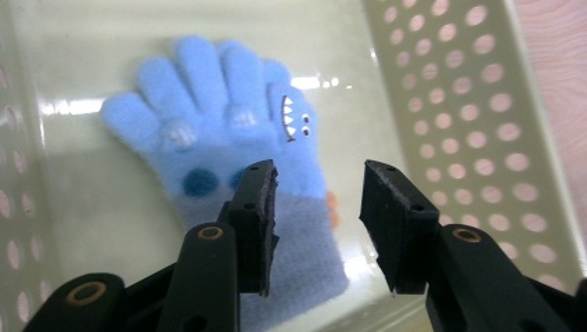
Taking depth into account, the point at x=507, y=57 and the blue glove located at x=229, y=118 are 13 centimetres apart.
The camera is separated from the blue glove located at x=229, y=118 by 14 centimetres.
Seen from the camera, the point at x=202, y=201 lies at a depth of 12 centimetres.
The depth of the point at x=310, y=111 is 16 centimetres.
From the camera's viewpoint, the farther of the point at x=337, y=133 and the point at x=512, y=53 is the point at x=337, y=133.
From the lens, the point at x=60, y=162 is about 13 centimetres away.
